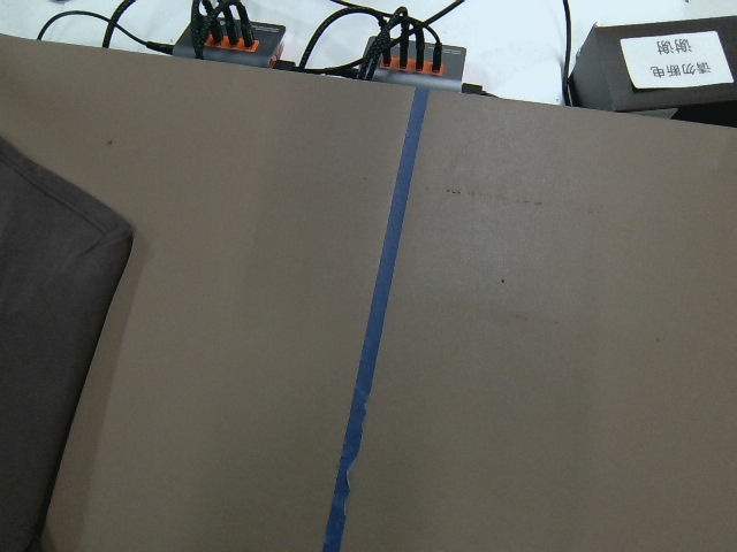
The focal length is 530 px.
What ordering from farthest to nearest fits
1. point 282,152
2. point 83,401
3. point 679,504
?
point 282,152
point 83,401
point 679,504

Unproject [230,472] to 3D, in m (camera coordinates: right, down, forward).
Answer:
(-0.083, 0.119, 0.319)

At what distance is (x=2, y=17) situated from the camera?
1.829 feet

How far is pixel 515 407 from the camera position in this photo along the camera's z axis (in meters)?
0.322

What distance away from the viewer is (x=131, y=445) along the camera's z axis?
326 millimetres

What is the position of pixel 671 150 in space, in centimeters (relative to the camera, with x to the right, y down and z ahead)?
(20.7, -8.6, 36.5)

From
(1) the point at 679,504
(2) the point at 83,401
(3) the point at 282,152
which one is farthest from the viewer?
(3) the point at 282,152

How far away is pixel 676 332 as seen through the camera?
1.085 feet

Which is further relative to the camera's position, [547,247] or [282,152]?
[282,152]

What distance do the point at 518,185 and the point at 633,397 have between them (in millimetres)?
153

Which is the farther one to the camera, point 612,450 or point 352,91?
point 352,91

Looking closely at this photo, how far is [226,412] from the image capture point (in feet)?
1.079

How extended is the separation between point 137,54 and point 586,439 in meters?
0.417

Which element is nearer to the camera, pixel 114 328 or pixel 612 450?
pixel 612 450

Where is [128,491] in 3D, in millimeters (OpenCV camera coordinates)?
(-145, 131, 319)

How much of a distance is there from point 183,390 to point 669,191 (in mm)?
344

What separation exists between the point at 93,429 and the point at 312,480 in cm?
14.1

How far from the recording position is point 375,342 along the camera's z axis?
1.106ft

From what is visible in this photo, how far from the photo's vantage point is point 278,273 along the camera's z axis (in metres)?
0.353

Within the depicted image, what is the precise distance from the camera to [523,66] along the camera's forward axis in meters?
0.505

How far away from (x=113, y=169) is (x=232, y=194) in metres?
0.090

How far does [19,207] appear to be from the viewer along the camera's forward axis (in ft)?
1.231

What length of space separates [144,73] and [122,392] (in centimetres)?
23.7
